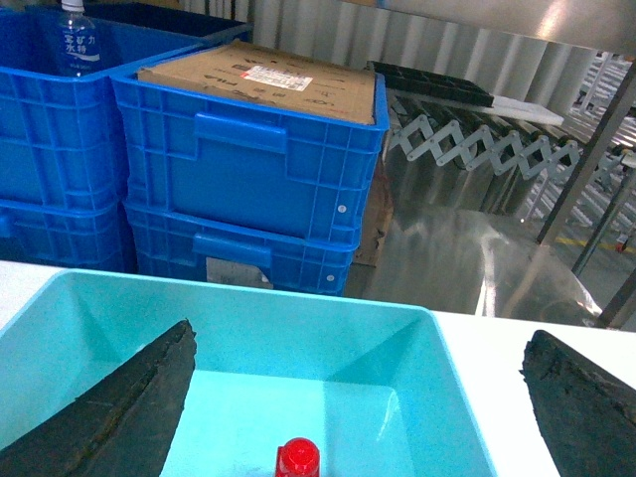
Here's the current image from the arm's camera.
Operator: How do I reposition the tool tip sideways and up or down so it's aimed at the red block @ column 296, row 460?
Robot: Left by 0.029m, down by 0.188m
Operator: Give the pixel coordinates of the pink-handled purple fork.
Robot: Not in view
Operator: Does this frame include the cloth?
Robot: No
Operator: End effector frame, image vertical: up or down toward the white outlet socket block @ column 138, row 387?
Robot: No white outlet socket block in this image
